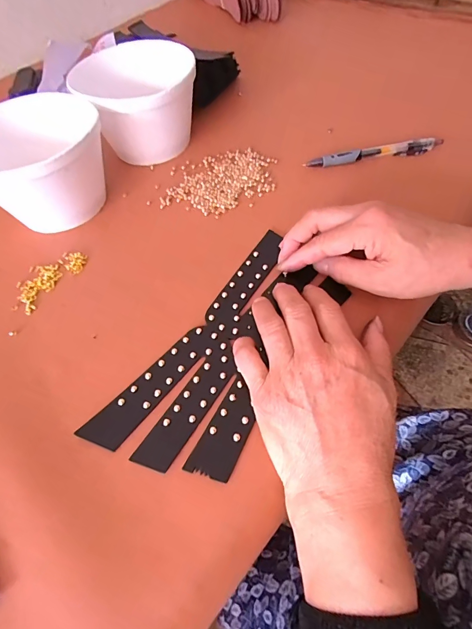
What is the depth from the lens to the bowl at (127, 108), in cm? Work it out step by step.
Edges: (65, 83), (194, 83)
Real size across the line of sight ≈ 13.9 cm
Size in the image = 194 - 65 = 129 px
Focal length ≈ 360 px
Distance = focal length × real size / size in the image = 360 × 13.9 / 129 = 38.8 cm
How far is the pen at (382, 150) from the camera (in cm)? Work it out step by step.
Edges: (304, 165), (442, 143)
Real size across the line of sight ≈ 14.3 cm
Size in the image = √((442 - 304)² + (165 - 143)²) = 140 px
Distance = focal length × real size / size in the image = 360 × 14.3 / 140 = 36.8 cm
